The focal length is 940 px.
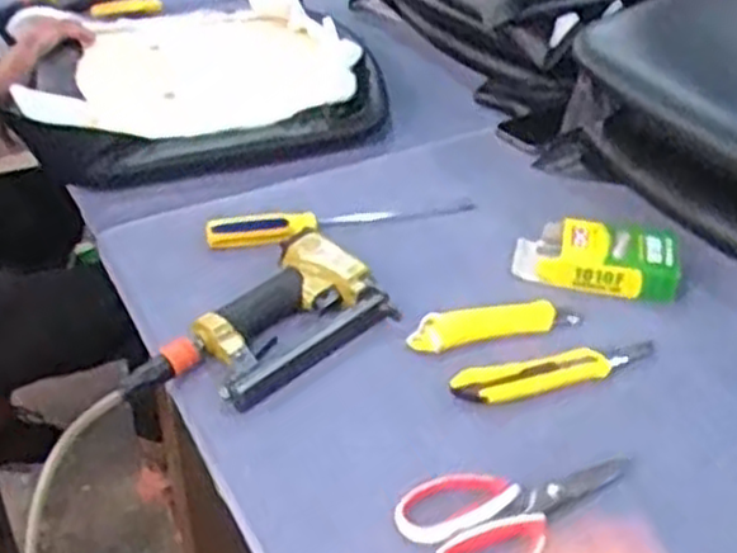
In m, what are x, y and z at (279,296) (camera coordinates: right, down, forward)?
(-0.084, 0.019, 0.896)

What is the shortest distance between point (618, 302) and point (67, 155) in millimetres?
636

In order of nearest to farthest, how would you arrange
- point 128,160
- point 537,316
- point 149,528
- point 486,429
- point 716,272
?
point 486,429
point 537,316
point 716,272
point 128,160
point 149,528

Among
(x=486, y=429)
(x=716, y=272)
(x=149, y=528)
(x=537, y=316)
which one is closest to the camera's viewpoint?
(x=486, y=429)

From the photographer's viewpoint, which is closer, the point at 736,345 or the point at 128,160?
the point at 736,345

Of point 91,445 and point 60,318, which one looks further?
point 91,445

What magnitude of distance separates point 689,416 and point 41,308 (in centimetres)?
72.3

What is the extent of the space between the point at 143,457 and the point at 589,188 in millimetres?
787

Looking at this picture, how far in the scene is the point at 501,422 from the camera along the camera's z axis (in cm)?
80.1

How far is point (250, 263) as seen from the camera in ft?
3.389

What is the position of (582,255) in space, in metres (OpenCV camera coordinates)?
(0.214, -0.021, 0.948)

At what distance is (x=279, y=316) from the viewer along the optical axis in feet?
2.928

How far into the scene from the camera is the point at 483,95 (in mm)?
1355

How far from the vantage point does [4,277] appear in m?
1.070

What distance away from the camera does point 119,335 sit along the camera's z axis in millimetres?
1109

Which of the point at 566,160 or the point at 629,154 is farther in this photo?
the point at 566,160

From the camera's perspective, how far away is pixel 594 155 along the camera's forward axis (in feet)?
3.784

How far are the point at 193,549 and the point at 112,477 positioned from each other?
0.867ft

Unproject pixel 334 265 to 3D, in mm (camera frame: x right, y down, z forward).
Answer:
(-34, -11, 924)

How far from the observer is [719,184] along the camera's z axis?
95.3 centimetres

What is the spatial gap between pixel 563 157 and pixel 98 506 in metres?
1.092

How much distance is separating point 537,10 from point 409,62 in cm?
24.6

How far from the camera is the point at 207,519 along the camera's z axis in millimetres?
1543
